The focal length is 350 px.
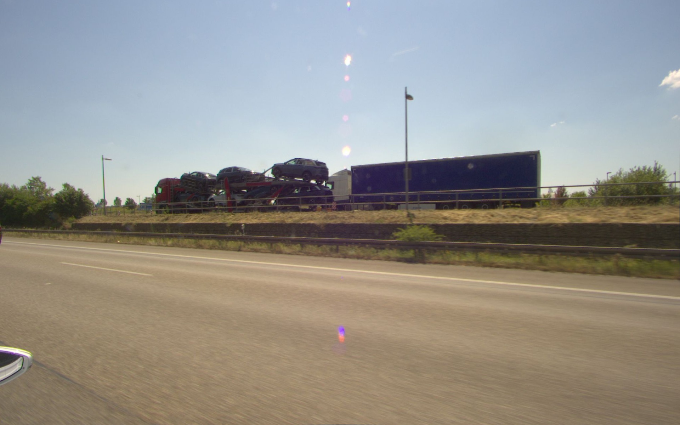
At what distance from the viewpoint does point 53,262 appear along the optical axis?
507 inches

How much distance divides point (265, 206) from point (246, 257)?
32.7ft

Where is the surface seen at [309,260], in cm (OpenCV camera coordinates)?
(-125, 159, 1386)

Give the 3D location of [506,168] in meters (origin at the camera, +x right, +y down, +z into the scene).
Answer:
(10.87, -3.18, 22.79)

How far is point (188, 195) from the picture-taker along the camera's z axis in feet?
108

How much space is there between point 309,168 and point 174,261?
1379 cm

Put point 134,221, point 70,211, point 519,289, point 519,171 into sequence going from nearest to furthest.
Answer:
point 519,289 < point 519,171 < point 134,221 < point 70,211

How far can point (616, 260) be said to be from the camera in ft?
33.0

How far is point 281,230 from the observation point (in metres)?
21.0

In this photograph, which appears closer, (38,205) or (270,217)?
(270,217)

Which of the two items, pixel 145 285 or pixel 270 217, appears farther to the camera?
pixel 270 217

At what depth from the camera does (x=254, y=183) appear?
2786cm

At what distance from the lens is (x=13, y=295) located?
728 centimetres

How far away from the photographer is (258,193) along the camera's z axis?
28.1m

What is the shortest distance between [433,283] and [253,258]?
8275 mm

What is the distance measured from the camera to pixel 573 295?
7438 millimetres

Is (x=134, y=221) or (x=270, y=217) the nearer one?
(x=270, y=217)

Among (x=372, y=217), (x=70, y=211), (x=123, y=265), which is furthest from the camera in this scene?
(x=70, y=211)

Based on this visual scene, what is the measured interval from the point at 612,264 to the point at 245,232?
613 inches

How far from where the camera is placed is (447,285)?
335 inches

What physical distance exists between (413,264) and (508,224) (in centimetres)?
473

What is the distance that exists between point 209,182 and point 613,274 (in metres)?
29.6

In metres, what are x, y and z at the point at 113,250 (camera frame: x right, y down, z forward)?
(-11.88, 1.59, 18.24)
